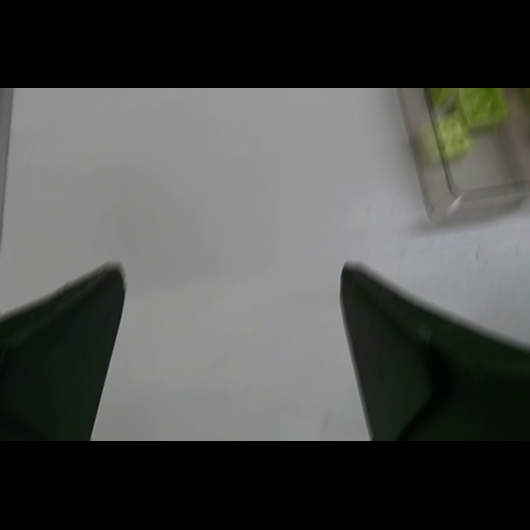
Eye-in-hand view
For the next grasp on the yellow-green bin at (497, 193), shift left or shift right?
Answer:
right
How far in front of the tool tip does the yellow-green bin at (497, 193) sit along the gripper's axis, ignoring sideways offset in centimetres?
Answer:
12.9
